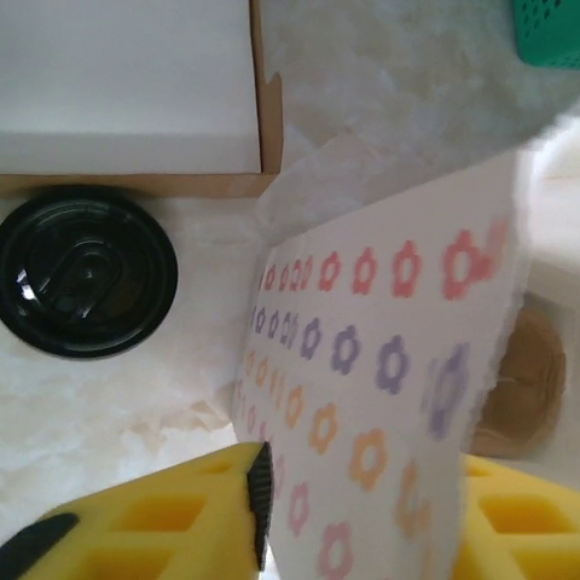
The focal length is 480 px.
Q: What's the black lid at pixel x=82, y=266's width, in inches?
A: about 3.5 in
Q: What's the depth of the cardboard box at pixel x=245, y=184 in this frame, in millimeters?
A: about 273 mm
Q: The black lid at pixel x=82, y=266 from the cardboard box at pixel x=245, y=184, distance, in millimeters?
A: about 100 mm
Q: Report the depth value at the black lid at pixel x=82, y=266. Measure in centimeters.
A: about 25.6 cm
